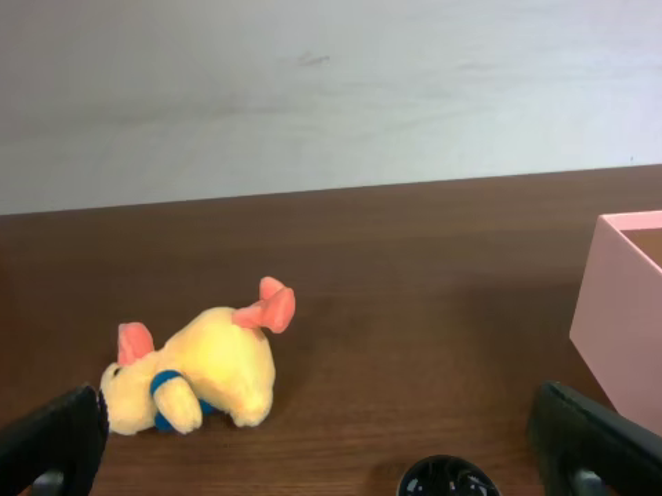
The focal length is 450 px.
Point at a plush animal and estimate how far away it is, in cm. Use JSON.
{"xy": [210, 372], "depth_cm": 28.3}
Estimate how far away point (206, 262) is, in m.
0.486
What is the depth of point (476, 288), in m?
0.400
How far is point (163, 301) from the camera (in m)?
0.432
